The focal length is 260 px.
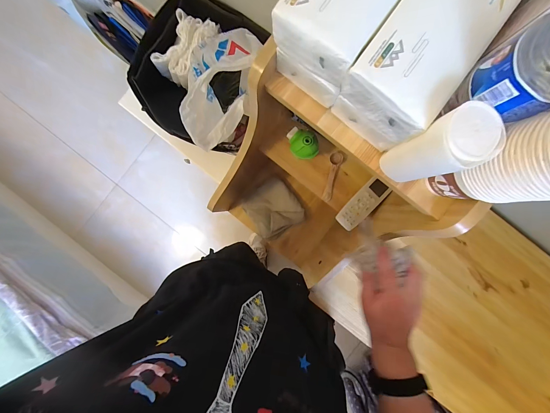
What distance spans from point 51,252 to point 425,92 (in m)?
1.48

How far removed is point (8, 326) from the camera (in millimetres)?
814

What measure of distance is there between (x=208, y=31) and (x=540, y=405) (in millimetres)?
1352

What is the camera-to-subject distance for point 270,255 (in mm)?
1326

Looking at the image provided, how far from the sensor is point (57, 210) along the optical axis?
1391mm

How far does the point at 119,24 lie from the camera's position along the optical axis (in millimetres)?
1249

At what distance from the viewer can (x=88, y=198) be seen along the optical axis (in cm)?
140.1

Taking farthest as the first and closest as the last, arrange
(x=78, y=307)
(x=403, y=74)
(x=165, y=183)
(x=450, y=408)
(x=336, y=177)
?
(x=165, y=183) → (x=78, y=307) → (x=450, y=408) → (x=336, y=177) → (x=403, y=74)

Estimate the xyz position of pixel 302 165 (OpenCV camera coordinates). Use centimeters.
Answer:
(6.3, -9.3, 59.2)

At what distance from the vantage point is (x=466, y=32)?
0.24 m

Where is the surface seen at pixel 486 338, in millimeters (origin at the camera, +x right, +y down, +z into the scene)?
(566, 353, 695)

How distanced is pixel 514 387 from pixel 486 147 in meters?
0.85

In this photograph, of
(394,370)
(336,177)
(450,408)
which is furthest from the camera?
(450,408)

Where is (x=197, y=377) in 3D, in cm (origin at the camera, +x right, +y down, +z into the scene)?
(-6.8, 15.0, 22.7)

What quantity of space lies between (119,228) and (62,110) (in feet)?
2.27

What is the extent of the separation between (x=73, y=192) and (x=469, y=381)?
6.100ft

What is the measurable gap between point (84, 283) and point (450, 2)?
4.709ft

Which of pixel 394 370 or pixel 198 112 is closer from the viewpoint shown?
pixel 394 370

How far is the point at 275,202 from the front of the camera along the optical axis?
808 millimetres

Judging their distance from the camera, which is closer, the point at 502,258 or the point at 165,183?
the point at 502,258

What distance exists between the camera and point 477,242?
678 millimetres

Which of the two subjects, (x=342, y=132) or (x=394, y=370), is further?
(x=394, y=370)

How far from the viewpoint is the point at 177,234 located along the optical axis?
54.95 inches
